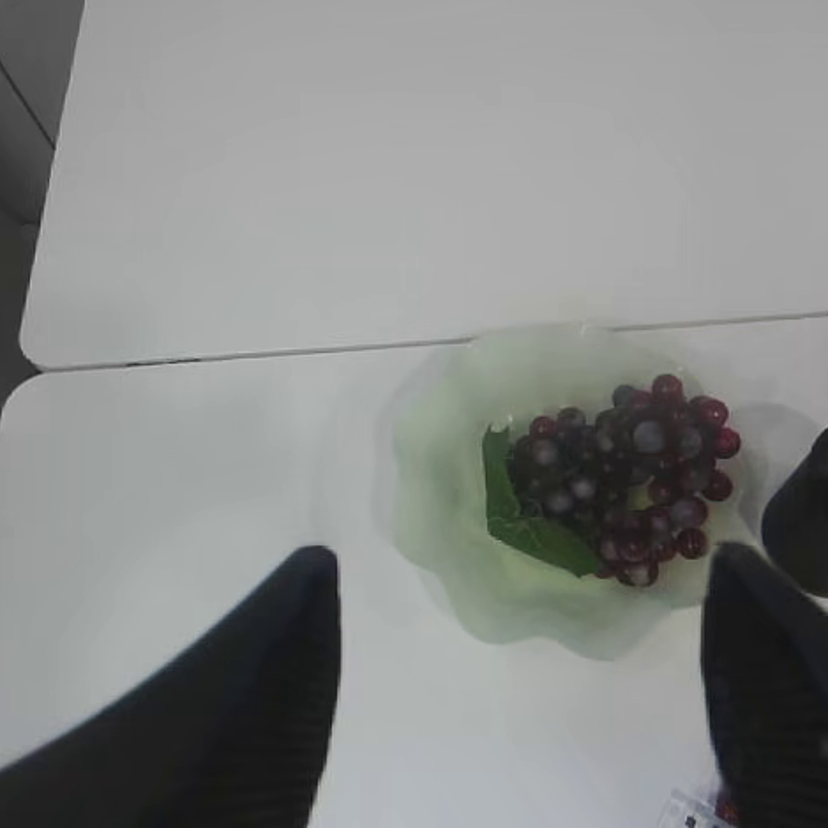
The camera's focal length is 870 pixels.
How far ahead of the fingertips is the green leaf at (546, 541), measured along the gripper's pointing direction (cm)? Just the number.
Answer:
35.6
Where does the green leaf at (546, 541) sit, left or right, with respect to the gripper?
Answer:
right
